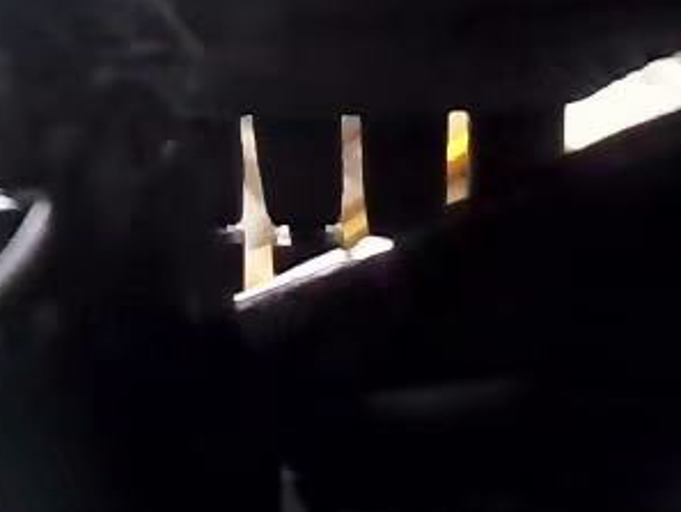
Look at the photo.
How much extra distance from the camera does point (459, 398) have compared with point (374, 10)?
0.9 in
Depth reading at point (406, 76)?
2.5 in
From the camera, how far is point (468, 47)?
2.5 in
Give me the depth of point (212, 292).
2.6 in
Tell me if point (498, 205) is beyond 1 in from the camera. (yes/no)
yes
